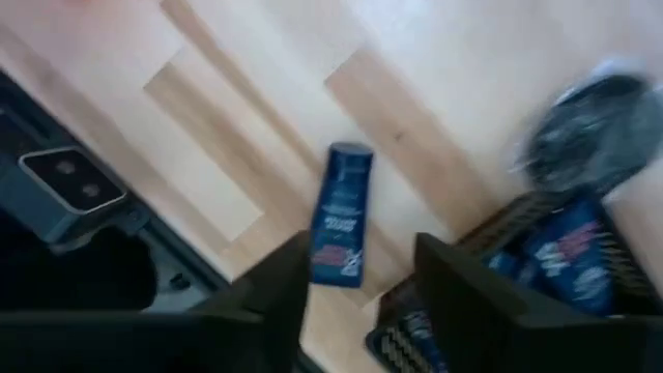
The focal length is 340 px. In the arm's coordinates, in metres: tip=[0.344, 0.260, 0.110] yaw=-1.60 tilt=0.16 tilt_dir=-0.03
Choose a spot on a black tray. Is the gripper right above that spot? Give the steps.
Black tray: pixel (548, 258)
Spot straight below the gripper: (349, 184)
Error right in the image ~ 0.110 m
Error up in the image ~ -0.035 m
Image right, in the arm's axes = (cos(yaw), sin(yaw)) = (cos(-1.60), sin(-1.60)) = (-0.029, -1.000)
Image up, in the arm's axes = (-sin(yaw), cos(yaw)) = (1.000, -0.029)
Move = error right * image right + error up * image up = 0.110 * (-0.029, -1.000) + (-0.035) * (1.000, -0.029) = (-0.038, -0.109) m
Goal = tip + move = (0.344, 0.260) + (-0.038, -0.109) = (0.306, 0.151) m
Length of the move = sqrt((-0.038)**2 + (-0.109)**2) = 0.115 m
Lined up (within 0.02 m)? 0.115 >= 0.02, so no
